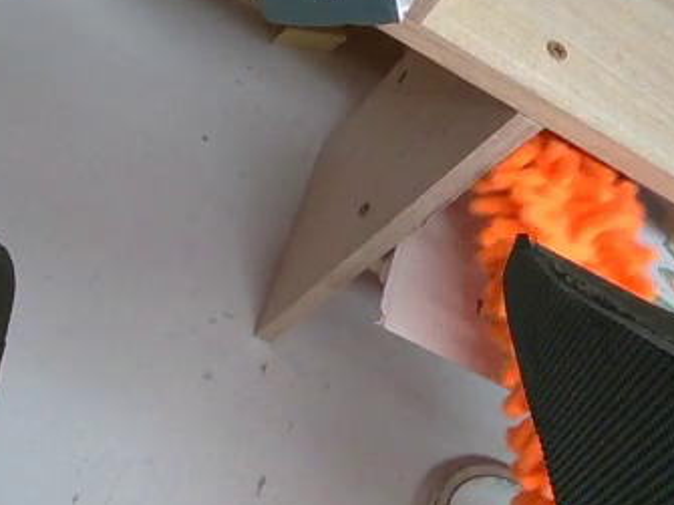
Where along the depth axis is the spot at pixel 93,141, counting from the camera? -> 0.458 m
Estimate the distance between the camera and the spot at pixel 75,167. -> 0.446 m
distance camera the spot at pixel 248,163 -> 0.507 m
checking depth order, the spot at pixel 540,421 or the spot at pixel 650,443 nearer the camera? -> The spot at pixel 650,443
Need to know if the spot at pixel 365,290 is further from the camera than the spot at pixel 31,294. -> Yes
